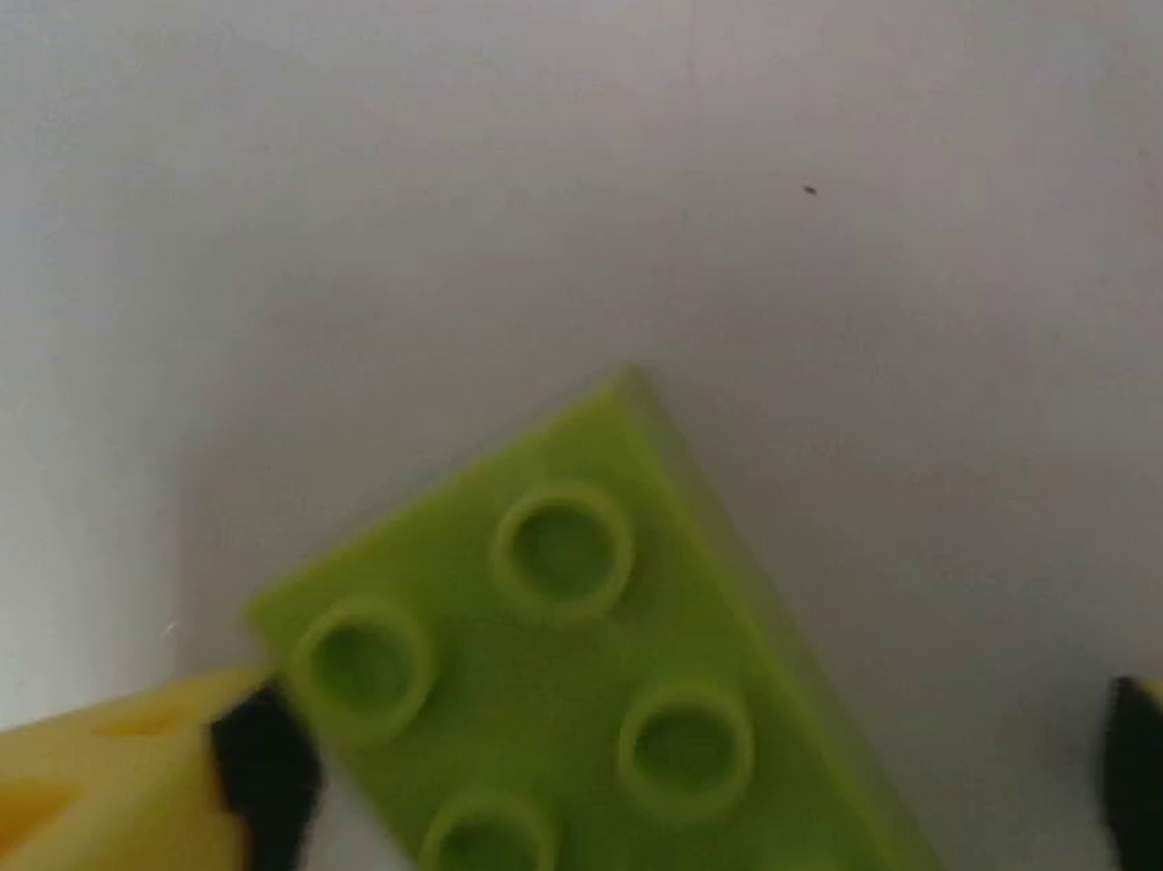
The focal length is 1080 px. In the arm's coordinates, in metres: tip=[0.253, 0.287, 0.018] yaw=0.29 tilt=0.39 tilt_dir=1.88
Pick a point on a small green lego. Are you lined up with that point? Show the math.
Small green lego: at (577, 711)
Spot straight below the gripper: (712, 725)
Error right in the picture ~ -0.010 m
Error up in the picture ~ 0.009 m
Picture right, in the arm's axes = (cos(yaw), sin(yaw)) = (cos(0.29), sin(0.29)) = (0.958, 0.286)
Picture up, in the arm's axes = (-sin(yaw), cos(yaw)) = (-0.286, 0.958)
Move = error right * picture right + error up * picture up = -0.010 * (0.958, 0.286) + 0.009 * (-0.286, 0.958) = (-0.012, 0.006) m
Target = tip + move = (0.253, 0.287) + (-0.012, 0.006) = (0.241, 0.293) m
Distance to move = sqrt((-0.012)**2 + 0.006**2) = 0.013 m
Lined up (within 0.02 m)? 0.013 < 0.02, so yes
